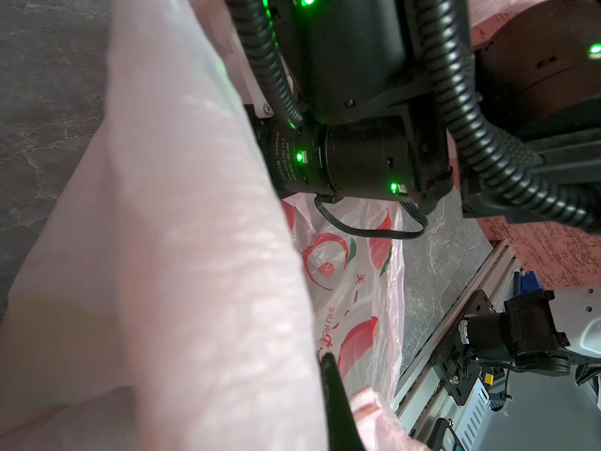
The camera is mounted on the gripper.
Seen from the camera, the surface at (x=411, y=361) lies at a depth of 34.0 cm.
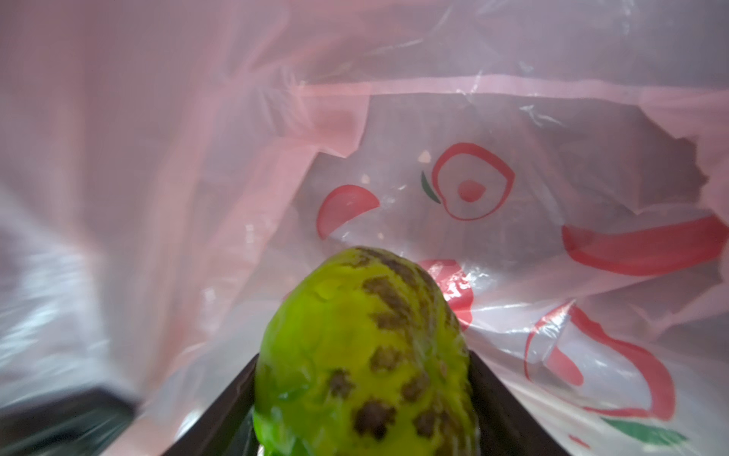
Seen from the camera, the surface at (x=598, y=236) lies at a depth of 13.9 cm.
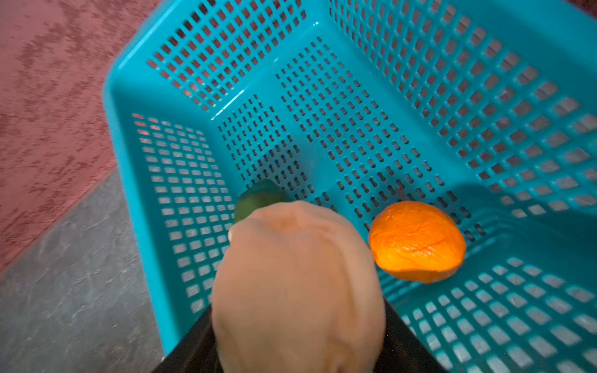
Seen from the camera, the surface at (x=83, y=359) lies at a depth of 30.0 cm.
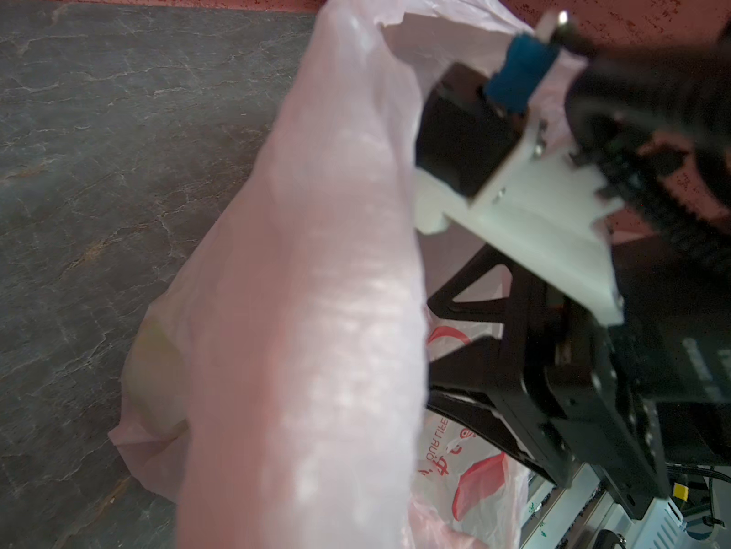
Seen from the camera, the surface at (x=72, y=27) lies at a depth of 33.6 cm.
